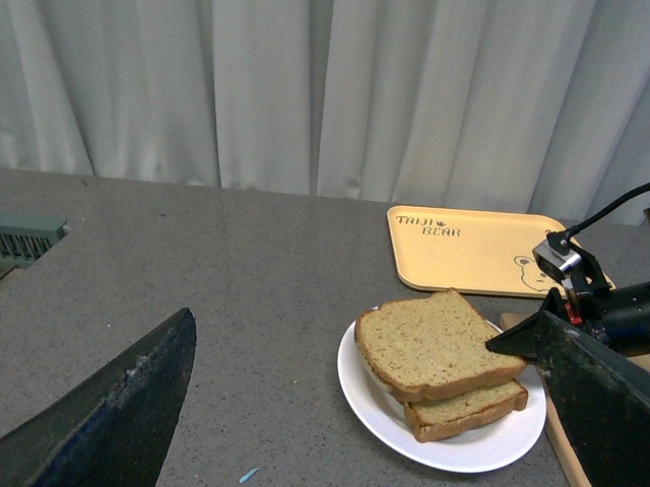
Q: Should the end effector go left or right so it's aligned with the plate @ (491,446)? Use a full sentence.
A: To center on the plate @ (491,446), the arm must translate right.
Q: How much further along its pointing direction must the tool tip go to reach the level of the plate @ (491,446)? Measure in centimetres. Use a full sentence.
A: The forward distance from the fingertips along the gripper's axis to the plate @ (491,446) is 13.4 centimetres.
Q: wrist view, fingers at the plate @ (491,446), up or down? Use a full sentence.
A: In the wrist camera image, pointing straight at the plate @ (491,446) requires the gripper to move down.
